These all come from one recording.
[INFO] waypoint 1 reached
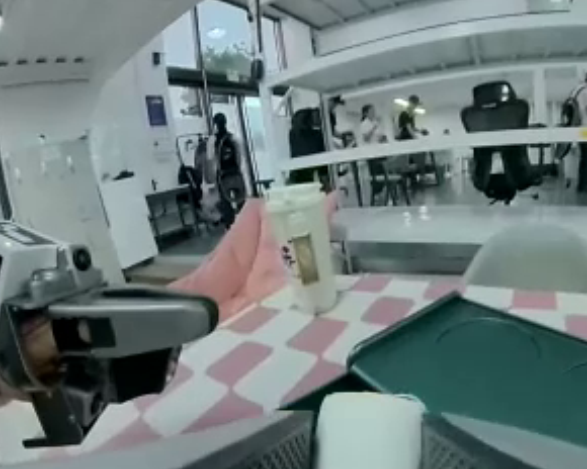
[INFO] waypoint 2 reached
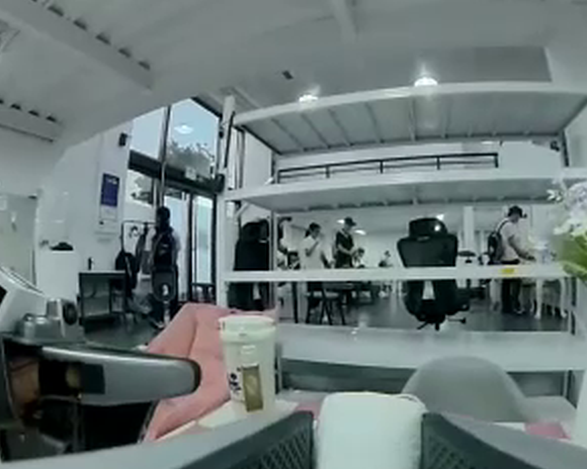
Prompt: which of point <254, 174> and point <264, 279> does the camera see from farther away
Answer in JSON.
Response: {"result": "point <254, 174>"}

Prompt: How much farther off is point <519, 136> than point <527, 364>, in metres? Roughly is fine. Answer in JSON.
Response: {"result_m": 0.57}

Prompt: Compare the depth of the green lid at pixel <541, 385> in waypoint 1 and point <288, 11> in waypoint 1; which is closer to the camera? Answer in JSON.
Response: {"result": "green lid at pixel <541, 385> in waypoint 1"}

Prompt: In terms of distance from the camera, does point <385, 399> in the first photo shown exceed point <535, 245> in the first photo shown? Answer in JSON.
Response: {"result": false}

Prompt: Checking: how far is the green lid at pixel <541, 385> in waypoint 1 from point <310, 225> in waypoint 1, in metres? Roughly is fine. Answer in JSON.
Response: {"result_m": 0.33}

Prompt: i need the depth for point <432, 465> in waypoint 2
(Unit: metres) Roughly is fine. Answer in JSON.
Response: {"result_m": 0.08}

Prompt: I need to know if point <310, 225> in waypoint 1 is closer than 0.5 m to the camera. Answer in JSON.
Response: {"result": true}

